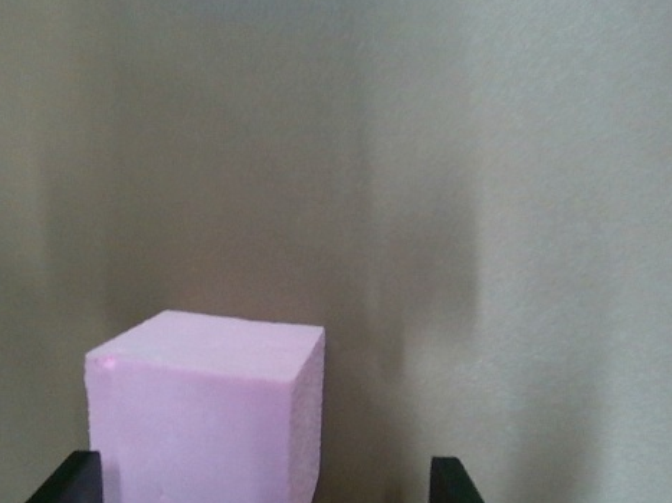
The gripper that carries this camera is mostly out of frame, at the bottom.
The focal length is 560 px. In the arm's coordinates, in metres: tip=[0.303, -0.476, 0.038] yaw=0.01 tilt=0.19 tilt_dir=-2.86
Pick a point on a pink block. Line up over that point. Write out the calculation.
Pink block: at (203, 463)
Spot straight below the gripper: (267, 485)
Offset right in the picture ≈ -0.015 m
Offset up in the picture ≈ 0.012 m
Picture right, in the arm's axes = (cos(yaw), sin(yaw)) = (cos(0.01), sin(0.01)) = (1.000, 0.010)
Picture up, in the arm's axes = (-sin(yaw), cos(yaw)) = (-0.010, 1.000)
Move = offset right · picture right + offset up · picture up = -0.015 · (1.000, 0.010) + 0.012 · (-0.010, 1.000) = (-0.015, 0.012) m
Target = tip + move = (0.303, -0.476) + (-0.015, 0.012) = (0.288, -0.464) m
Distance to move = √((-0.015)² + 0.012²) = 0.019 m
Lined up to begin with (within 0.02 m)? 0.019 < 0.02, so yes
